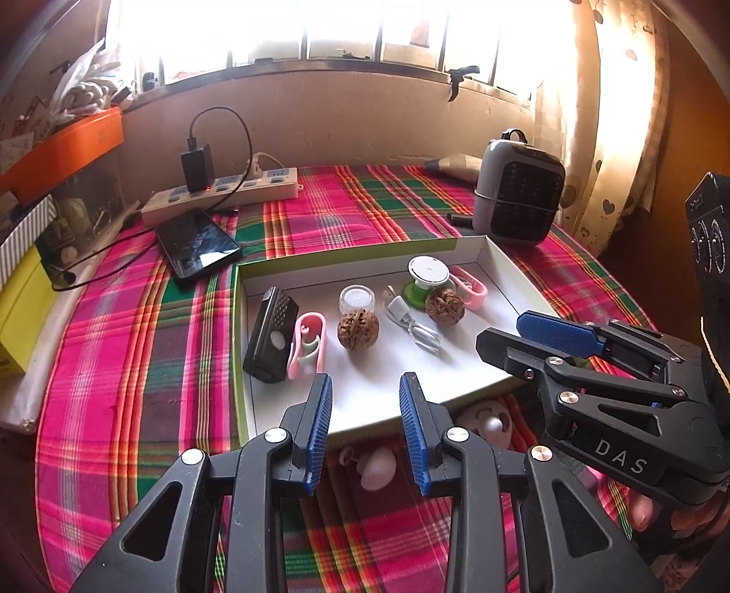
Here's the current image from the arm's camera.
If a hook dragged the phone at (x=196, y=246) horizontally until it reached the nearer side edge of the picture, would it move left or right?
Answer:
Left
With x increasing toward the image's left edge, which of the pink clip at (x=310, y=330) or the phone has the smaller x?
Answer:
The pink clip
